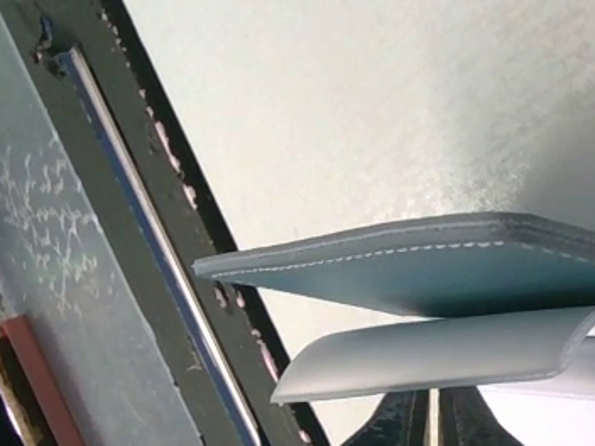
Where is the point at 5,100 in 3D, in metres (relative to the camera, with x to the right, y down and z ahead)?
(-0.174, -0.073, 0.497)

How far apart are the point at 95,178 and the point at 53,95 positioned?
0.05 m

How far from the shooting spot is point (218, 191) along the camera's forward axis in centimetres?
30.1

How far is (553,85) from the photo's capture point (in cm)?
14.8

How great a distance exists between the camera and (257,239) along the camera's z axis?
286mm

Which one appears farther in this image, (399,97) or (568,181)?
(399,97)

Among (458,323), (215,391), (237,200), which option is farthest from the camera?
(215,391)

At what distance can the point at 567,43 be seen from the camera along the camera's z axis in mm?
143

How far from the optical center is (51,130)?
439 millimetres

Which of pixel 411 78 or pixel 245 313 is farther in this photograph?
pixel 245 313

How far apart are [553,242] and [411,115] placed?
10.7 cm

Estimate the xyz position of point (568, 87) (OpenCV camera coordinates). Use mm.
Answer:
(56, -28, 145)

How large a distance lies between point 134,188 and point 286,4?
17.5 centimetres

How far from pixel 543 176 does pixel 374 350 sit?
0.192ft

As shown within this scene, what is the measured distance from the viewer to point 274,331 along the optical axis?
11.87 inches

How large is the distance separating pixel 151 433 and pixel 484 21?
404 millimetres

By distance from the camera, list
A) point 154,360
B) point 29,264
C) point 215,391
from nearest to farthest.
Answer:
point 215,391 < point 154,360 < point 29,264

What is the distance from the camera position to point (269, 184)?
0.26 m

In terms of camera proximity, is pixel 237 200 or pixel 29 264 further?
pixel 29 264

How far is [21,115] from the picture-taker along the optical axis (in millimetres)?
481

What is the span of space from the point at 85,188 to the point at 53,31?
82 mm

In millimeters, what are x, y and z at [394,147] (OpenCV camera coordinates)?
(27, -20, 199)

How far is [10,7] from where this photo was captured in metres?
0.42
